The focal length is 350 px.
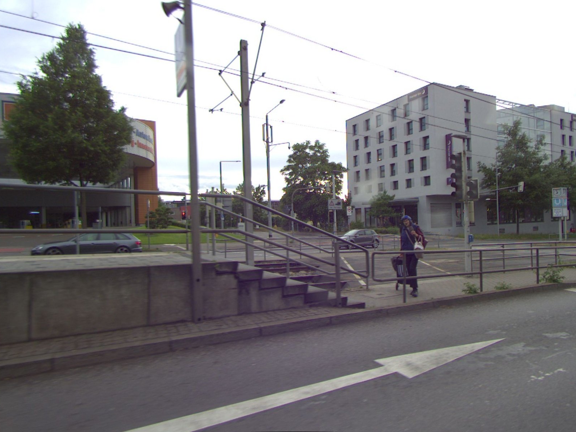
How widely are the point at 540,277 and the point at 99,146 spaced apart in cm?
2261

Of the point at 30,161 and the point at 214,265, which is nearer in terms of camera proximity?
the point at 214,265

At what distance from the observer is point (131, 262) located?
4478 mm

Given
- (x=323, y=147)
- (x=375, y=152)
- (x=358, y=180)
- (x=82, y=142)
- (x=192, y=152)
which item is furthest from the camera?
(x=358, y=180)

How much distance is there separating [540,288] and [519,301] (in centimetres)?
174

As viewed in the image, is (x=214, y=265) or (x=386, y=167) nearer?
(x=214, y=265)

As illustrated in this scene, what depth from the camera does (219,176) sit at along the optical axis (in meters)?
49.5

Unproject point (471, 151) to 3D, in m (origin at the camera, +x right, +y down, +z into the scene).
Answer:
(28.56, -9.60, 54.32)

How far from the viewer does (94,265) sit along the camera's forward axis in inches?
167

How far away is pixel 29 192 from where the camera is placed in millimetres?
64268

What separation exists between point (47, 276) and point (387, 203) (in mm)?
58404

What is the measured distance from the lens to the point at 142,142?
52610mm

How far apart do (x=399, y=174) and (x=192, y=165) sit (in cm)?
5539

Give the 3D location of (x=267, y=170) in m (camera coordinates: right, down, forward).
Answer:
(-1.77, -3.82, 30.76)

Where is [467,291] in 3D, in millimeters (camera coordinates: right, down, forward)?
(3509, 1411, 6833)

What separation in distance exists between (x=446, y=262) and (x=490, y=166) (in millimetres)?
51237

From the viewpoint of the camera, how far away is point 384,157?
59425 mm

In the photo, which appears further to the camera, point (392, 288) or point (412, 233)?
point (392, 288)

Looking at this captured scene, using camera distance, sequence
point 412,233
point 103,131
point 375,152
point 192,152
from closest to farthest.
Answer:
point 192,152 < point 412,233 < point 103,131 < point 375,152

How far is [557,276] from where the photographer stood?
29.7 feet

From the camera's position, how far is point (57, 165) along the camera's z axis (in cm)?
2139

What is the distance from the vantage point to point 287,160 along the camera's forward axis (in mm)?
59510

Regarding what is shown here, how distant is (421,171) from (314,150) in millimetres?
16799
